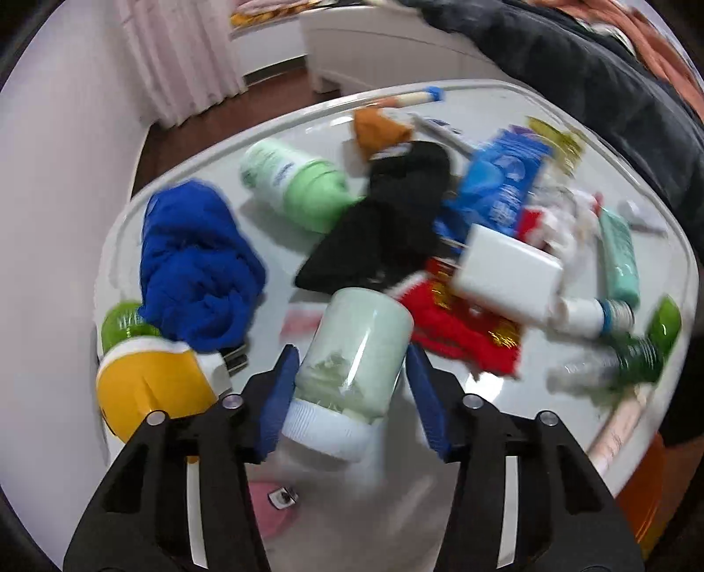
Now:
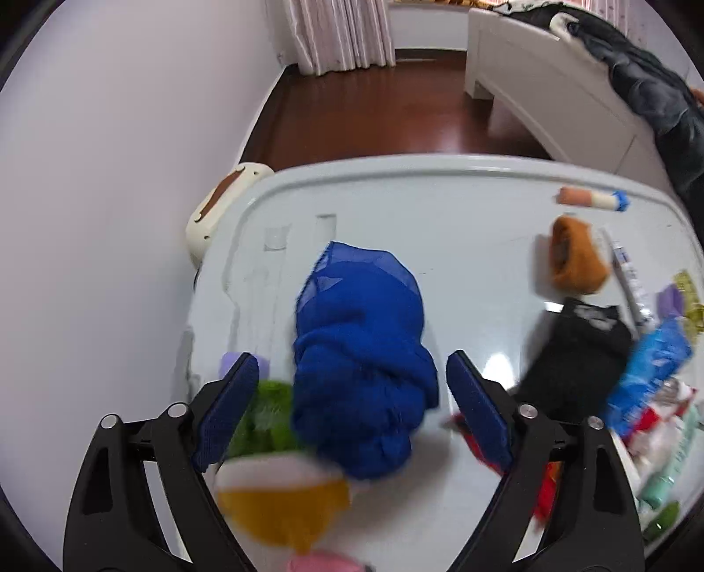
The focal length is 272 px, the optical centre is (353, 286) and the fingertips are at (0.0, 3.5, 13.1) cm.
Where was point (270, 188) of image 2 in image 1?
[136, 204]
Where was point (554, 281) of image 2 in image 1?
[361, 158]
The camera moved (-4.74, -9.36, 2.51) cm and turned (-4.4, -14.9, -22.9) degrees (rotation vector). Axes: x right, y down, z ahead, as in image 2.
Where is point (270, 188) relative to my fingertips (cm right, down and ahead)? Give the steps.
Match in image 1: (136, 204)
Lens distortion: too large to triangulate
Depth ~ 23.2 cm
Right of the camera ~ -7.7 cm
Down from the camera ~ -9.0 cm
From the fingertips = (right, down, depth) - fingertips = (-7.7, -9.0, 23.2) - (0.0, 3.5, 13.1) = (-7.7, -12.5, 10.1) cm
Between the fingers? no
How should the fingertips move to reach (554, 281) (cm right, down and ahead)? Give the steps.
Match in image 1: (361, 158)
Lens distortion: too large to triangulate
Depth ~ 15.2 cm
Right of the camera ~ 14.1 cm
Down from the camera ~ -0.3 cm
From the fingertips = (right, down, depth) - fingertips = (14.1, -0.3, 15.2) - (0.0, 3.5, 13.1) = (14.1, -3.8, 2.1) cm
Between the fingers? no
